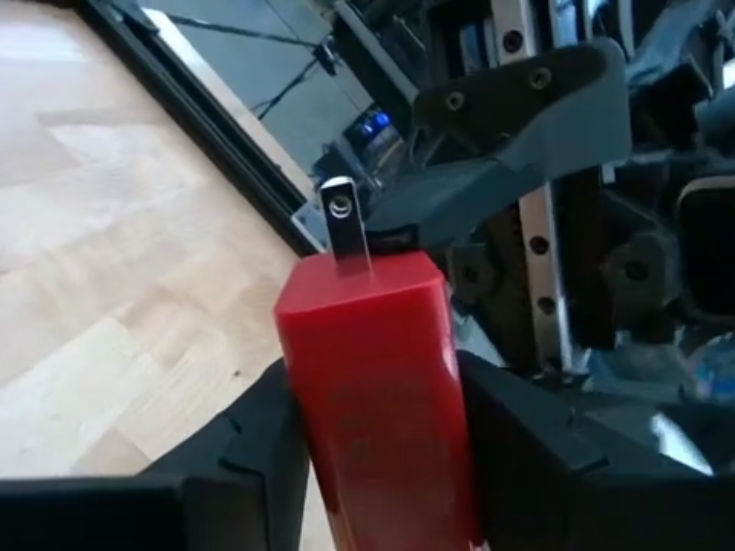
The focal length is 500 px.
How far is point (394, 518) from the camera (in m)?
0.084
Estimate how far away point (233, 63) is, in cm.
338.5
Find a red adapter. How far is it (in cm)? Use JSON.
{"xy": [363, 308], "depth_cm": 7.6}
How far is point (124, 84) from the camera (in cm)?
44.5
